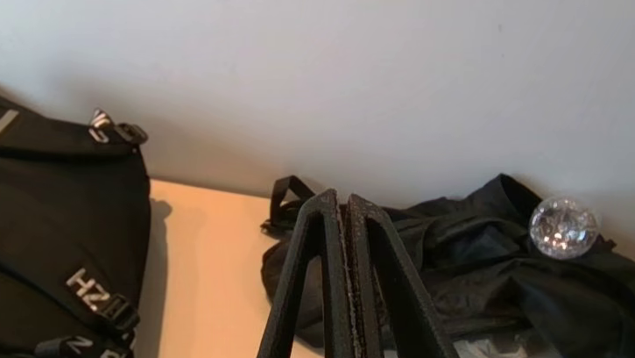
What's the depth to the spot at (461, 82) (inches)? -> 25.8 inches
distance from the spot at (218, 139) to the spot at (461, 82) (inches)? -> 12.5 inches
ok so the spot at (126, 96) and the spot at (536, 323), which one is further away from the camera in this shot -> the spot at (126, 96)
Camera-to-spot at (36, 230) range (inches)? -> 19.4 inches
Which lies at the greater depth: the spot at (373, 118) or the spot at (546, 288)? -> the spot at (373, 118)
